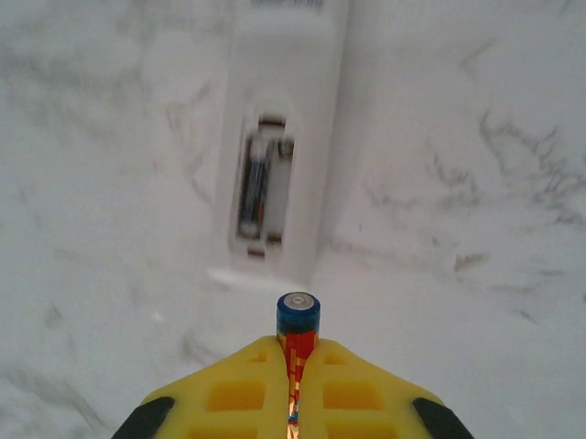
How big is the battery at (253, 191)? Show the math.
True size ≈ 4.4 cm
Edge pixels: (248, 238), (260, 136)
Apparent size = sqrt((260 - 248)^2 + (238 - 136)^2) = 103 px
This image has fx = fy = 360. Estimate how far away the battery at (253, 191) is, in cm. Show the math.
Depth = focal length * true size / apparent size = 360 * 4.4 / 103 = 15.4 cm
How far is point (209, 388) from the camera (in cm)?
6.8
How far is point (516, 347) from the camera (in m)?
0.158
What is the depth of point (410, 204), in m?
0.162
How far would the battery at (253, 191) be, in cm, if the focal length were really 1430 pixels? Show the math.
Depth = focal length * true size / apparent size = 1430 * 4.4 / 103 = 61.1 cm
